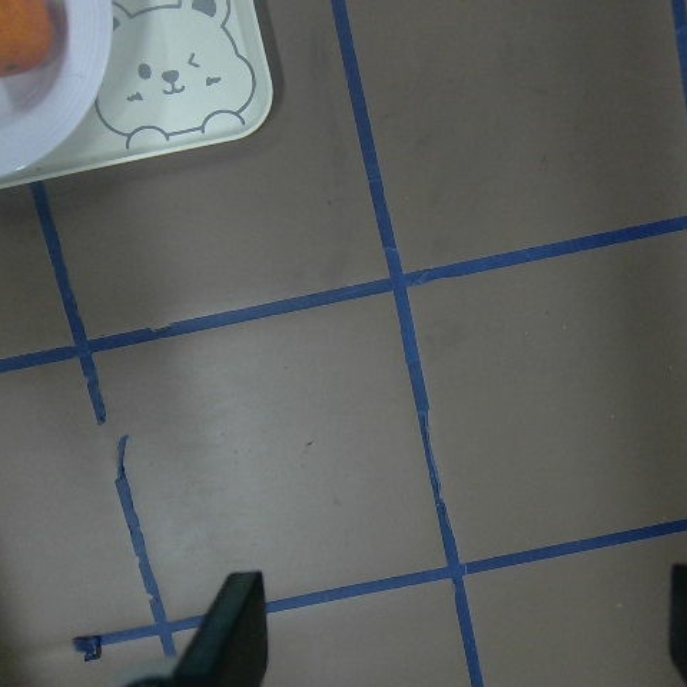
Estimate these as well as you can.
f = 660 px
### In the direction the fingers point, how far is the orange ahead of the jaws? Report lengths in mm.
273

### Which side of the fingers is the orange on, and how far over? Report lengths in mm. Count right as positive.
-270

